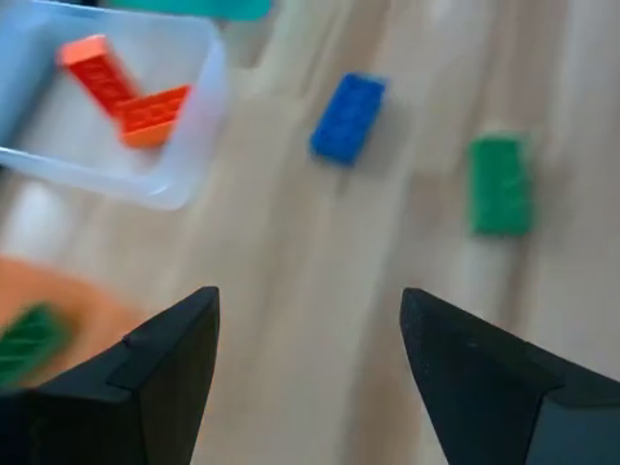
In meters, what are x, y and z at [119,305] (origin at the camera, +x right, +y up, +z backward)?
(-0.130, -0.050, -0.276)

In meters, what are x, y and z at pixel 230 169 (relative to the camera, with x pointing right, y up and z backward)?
(-0.060, 0.047, -0.309)

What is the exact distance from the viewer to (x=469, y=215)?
28.1 cm

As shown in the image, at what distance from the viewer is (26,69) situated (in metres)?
0.327

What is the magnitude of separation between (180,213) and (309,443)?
0.578 ft

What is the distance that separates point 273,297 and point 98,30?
248mm

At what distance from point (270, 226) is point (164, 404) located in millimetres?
227

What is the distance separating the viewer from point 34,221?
30.8 centimetres

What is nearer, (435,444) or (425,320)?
(425,320)

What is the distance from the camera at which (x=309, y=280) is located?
0.903ft

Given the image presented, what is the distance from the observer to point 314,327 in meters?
0.265

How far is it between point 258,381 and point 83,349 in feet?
0.403

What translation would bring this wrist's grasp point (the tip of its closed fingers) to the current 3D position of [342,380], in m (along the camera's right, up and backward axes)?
(0.017, -0.069, -0.143)

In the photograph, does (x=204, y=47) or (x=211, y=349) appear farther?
(x=204, y=47)

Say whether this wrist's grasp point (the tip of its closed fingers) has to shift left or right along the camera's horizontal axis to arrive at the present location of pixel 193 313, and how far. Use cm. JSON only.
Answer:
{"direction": "left", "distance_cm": 2.6}

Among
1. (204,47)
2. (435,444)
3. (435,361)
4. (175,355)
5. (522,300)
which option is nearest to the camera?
(175,355)

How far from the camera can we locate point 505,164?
270 mm

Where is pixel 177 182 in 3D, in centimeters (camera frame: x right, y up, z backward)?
(-8.8, 3.3, -27.2)

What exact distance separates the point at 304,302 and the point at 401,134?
0.139 m

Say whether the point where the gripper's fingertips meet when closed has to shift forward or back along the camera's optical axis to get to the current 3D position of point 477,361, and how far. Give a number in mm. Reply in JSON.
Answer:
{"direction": "back", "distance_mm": 34}

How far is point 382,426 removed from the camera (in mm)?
242

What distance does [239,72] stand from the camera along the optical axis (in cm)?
33.9

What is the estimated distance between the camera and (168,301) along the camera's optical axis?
27.8 cm

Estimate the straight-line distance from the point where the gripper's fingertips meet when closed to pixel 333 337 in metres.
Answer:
0.159

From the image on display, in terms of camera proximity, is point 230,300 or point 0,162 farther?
point 0,162

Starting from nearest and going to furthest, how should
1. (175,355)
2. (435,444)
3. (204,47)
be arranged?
(175,355) < (435,444) < (204,47)

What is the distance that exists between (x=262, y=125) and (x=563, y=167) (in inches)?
8.24
